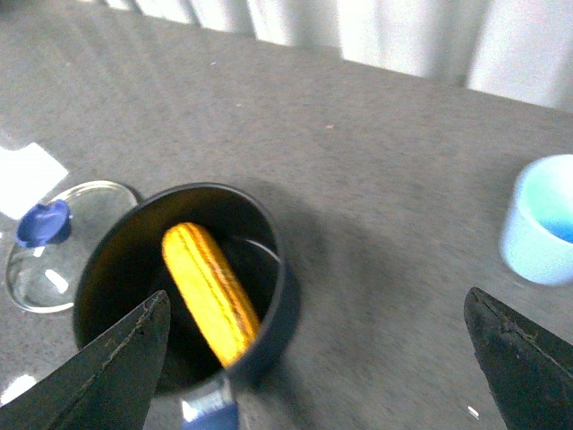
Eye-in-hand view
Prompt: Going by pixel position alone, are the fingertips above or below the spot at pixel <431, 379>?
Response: In the camera image, the fingertips are above the spot at pixel <431, 379>.

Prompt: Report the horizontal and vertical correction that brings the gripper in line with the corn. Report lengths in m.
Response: For the TCP to aim directly at the corn, the required in-plane correction is 0.065 metres left and 0.130 metres down.

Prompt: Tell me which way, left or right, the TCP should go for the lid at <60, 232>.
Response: To grasp the lid at <60, 232>, the jaws have to slide left.

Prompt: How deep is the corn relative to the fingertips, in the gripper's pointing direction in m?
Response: The remaining forward travel before the fingers are even with the corn is 0.140 metres.

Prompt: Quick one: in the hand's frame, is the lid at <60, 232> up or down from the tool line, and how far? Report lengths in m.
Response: For the arm to point straight at the lid at <60, 232>, its up/down shift in the gripper frame is 0.126 metres down.

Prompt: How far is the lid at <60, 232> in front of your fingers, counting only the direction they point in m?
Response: The remaining forward travel before the fingers are even with the lid at <60, 232> is 0.234 metres.

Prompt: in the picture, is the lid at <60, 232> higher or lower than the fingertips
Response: The lid at <60, 232> is higher in the picture.

